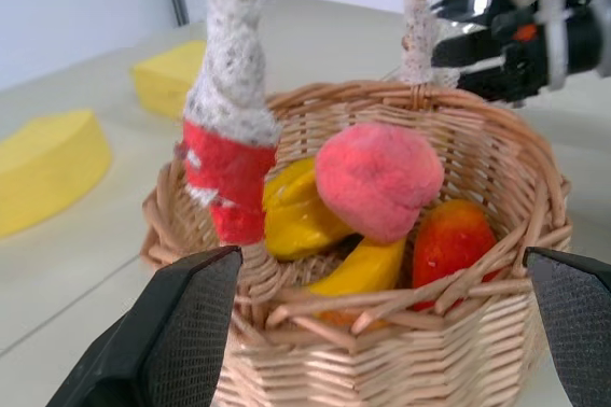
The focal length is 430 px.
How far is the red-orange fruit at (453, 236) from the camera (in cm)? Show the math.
Physical span ≈ 4.6 cm
Edge pixels: (412, 253), (488, 222)
Apparent span = √((488 - 412)² + (253 - 222)²) = 82 px
Depth = focal length · physical span / apparent span = 430 · 4.6 / 82 = 24.1 cm
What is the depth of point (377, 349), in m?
0.143
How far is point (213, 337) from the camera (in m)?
0.085
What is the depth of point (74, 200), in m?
0.365
